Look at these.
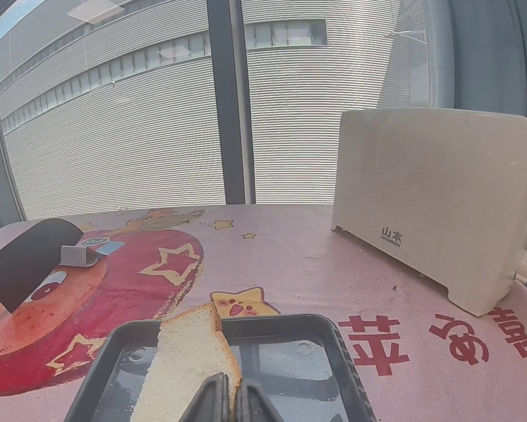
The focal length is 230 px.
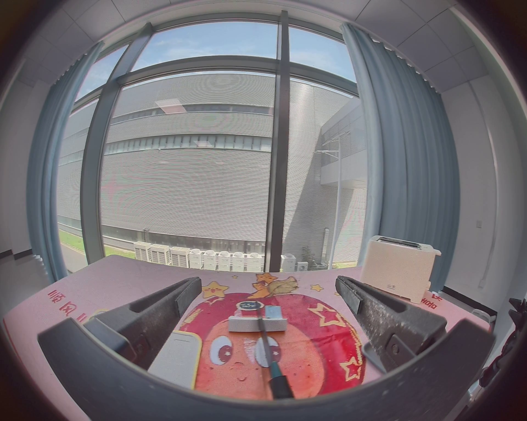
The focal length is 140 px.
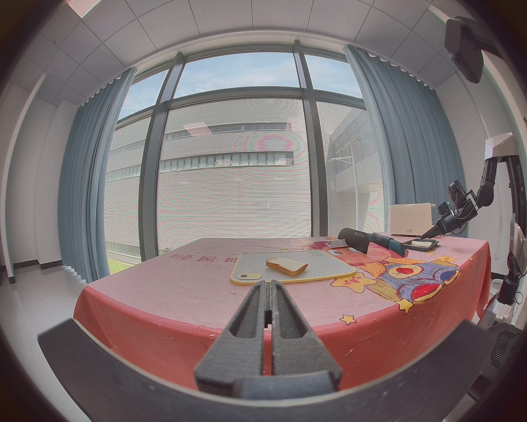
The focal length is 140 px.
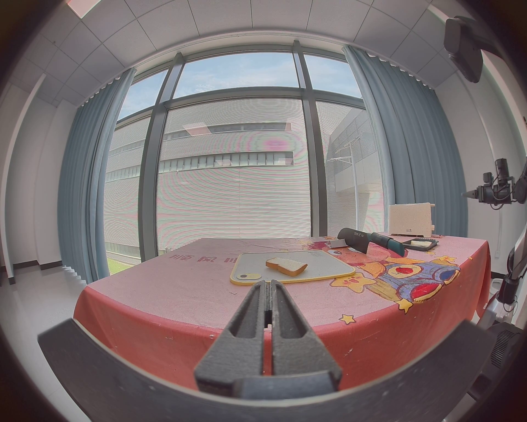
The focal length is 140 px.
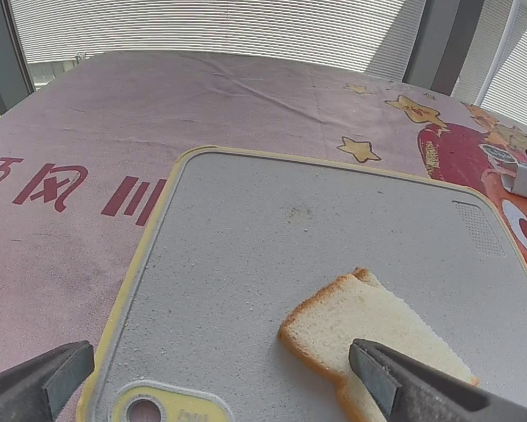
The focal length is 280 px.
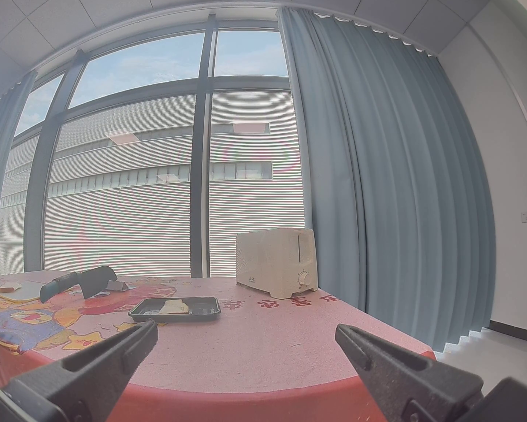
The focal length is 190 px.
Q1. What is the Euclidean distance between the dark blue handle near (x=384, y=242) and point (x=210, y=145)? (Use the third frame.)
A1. 1305 mm

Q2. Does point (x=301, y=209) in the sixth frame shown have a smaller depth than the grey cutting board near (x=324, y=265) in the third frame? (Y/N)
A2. N

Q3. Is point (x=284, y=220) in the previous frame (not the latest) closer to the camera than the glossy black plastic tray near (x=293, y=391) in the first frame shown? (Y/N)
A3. N

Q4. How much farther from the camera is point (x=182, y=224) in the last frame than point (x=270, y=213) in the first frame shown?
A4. 618 mm

